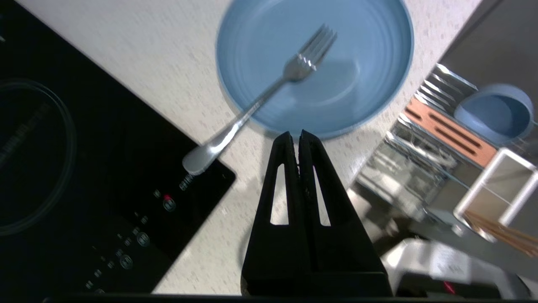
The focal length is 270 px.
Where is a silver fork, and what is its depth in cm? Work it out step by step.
Pixel: (269, 94)
Edges: (188, 173), (335, 32)
Size in pixels = sqrt((335 - 188)^2 + (173 - 32)^2) = 204 px
Actual size: about 21.3 cm
Distance from the camera = focal length * actual size / size in pixels = 270 * 21.3 / 204 = 28.2 cm
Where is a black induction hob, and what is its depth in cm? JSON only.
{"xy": [84, 176], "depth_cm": 31.0}
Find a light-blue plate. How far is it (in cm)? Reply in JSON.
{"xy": [347, 73], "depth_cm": 28.6}
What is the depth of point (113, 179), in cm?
30.5
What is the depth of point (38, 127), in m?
0.327
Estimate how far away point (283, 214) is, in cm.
28.0
